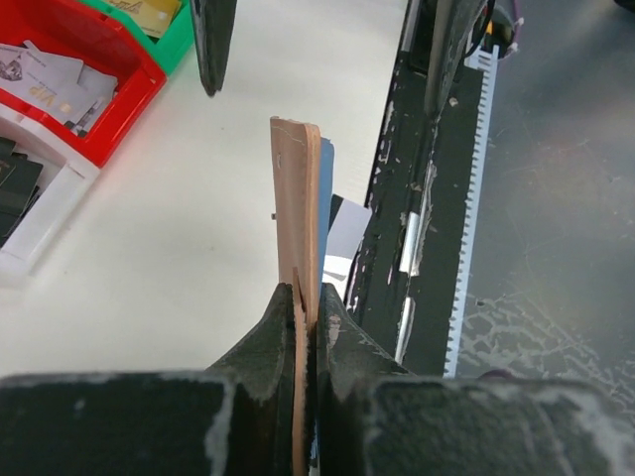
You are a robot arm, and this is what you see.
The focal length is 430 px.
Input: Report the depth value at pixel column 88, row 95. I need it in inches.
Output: 16.9 in
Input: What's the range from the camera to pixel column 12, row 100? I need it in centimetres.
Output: 35.5 cm
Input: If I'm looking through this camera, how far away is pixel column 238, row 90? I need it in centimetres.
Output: 48.3 cm
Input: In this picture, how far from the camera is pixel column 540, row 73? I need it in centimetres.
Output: 57.1 cm
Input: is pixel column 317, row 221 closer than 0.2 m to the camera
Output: yep
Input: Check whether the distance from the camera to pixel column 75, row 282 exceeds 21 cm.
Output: yep
